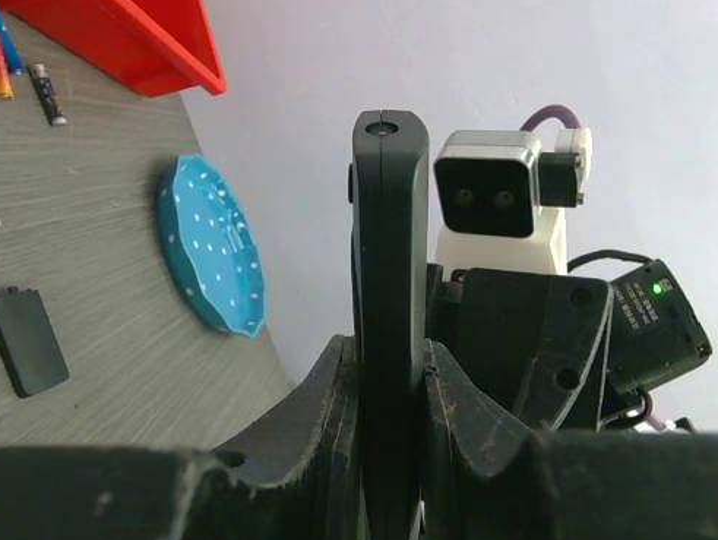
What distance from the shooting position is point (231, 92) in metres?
0.721

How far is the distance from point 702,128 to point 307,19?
0.511 meters

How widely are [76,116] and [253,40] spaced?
12.15 inches

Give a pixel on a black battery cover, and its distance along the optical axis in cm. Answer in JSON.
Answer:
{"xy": [25, 341], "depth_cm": 32.6}

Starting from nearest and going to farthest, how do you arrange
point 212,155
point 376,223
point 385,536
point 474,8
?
point 376,223
point 385,536
point 474,8
point 212,155

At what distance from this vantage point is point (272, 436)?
3.26 inches

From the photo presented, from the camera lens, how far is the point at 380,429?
4.22 inches

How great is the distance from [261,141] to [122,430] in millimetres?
433

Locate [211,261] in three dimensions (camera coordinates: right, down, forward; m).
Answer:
(-0.152, -0.009, 0.608)

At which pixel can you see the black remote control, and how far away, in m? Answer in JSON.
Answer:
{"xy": [392, 264], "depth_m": 0.094}

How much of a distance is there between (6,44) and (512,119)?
52.9cm

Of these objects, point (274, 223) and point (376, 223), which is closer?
point (376, 223)

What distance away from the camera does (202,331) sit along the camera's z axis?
0.557 meters

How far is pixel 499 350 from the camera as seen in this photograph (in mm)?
227

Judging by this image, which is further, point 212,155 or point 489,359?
point 212,155

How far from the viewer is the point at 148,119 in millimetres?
588

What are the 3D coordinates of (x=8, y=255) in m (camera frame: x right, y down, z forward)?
(-0.200, -0.008, 0.341)

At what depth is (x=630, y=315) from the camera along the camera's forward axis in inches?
10.80

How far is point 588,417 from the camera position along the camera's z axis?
21.3cm
